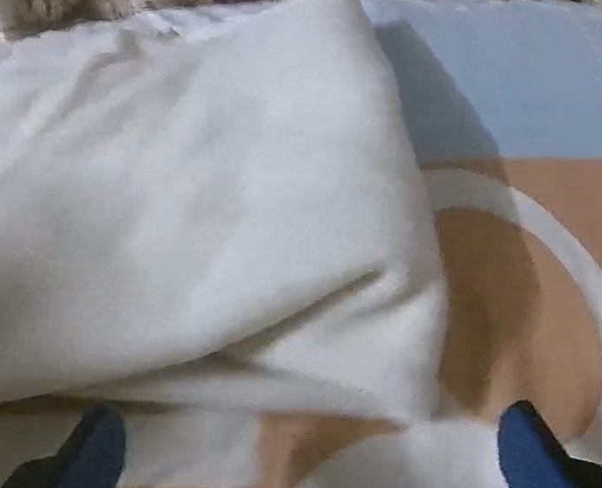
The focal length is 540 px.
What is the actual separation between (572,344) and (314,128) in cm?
11.4

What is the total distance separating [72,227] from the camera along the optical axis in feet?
0.508

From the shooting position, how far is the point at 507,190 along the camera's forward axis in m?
0.222

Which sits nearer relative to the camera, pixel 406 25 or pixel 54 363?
pixel 54 363

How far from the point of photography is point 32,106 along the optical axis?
0.205m

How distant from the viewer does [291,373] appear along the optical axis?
0.476 ft

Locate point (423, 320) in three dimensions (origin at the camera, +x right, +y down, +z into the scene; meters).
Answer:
(0.032, 0.020, 0.136)

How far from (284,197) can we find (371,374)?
0.055 meters

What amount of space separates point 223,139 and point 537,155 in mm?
153

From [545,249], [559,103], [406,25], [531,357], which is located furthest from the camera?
[406,25]

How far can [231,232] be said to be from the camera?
0.148 metres

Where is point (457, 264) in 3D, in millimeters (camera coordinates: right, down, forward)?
(58, 7, 194)

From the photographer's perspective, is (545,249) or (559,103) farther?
(559,103)

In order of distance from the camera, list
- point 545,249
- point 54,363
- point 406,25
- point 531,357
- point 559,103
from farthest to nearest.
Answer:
point 406,25
point 559,103
point 545,249
point 531,357
point 54,363

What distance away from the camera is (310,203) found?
0.492 feet

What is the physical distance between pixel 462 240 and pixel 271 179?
8.5 centimetres

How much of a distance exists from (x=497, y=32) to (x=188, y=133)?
0.856ft

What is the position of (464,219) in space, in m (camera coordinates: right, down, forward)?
(0.066, -0.010, 0.211)

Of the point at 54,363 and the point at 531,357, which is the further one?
the point at 531,357

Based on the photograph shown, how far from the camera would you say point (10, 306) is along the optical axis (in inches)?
5.48

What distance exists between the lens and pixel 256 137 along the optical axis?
6.94 inches

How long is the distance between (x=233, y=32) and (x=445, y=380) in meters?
0.184

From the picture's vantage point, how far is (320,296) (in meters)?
0.135
